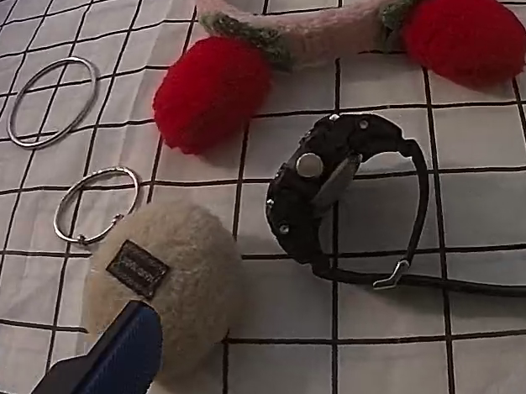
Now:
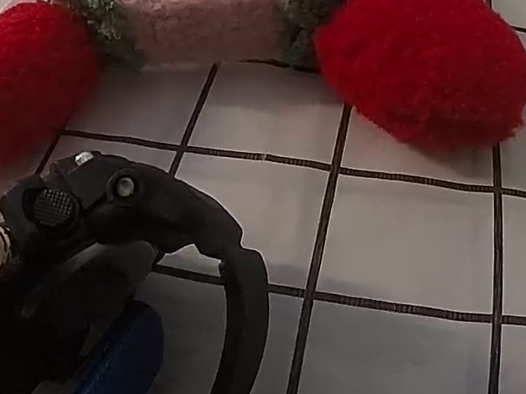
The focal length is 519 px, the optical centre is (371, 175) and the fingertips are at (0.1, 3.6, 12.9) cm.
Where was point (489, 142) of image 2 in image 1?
[510, 77]
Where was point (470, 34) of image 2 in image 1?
[492, 18]
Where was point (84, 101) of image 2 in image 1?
[265, 94]
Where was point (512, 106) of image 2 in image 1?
[519, 55]
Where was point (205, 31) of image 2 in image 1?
[335, 40]
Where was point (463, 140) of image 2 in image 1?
[496, 79]
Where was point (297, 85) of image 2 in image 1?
[391, 62]
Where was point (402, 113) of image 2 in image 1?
[463, 70]
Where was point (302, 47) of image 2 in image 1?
[392, 40]
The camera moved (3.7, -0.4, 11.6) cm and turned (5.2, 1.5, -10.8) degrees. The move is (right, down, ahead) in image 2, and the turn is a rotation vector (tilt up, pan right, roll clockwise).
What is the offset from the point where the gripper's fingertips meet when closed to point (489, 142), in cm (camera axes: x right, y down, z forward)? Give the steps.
Same point in image 1: (510, 77)
Lens distortion: too large to triangulate
Depth by eye ≈ 14.3 cm
Right of the camera = (x − centre x) × depth / focal length = (489 − 371) × 14.3 / 519 = 3.3 cm
Down from the camera = (y − centre y) × depth / focal length = (142 − 175) × 14.3 / 519 = -0.9 cm
From the fingertips = (right, down, depth) − fingertips = (3.3, -0.9, 14.3) − (0.1, 3.6, 12.9) = (3.2, -4.5, 1.4) cm
Between the fingers? no
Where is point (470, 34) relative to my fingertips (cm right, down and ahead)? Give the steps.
Same point in image 1: (492, 18)
Lens distortion: too large to triangulate
Depth by eye ≈ 13.7 cm
Right of the camera ≈ 2.7 cm
Down from the camera ≈ -3.9 cm
From the fingertips = (right, down, depth) − fingertips = (2.7, -3.9, 13.7) − (0.1, 3.6, 12.9) = (2.6, -7.5, 0.8) cm
Between the fingers? no
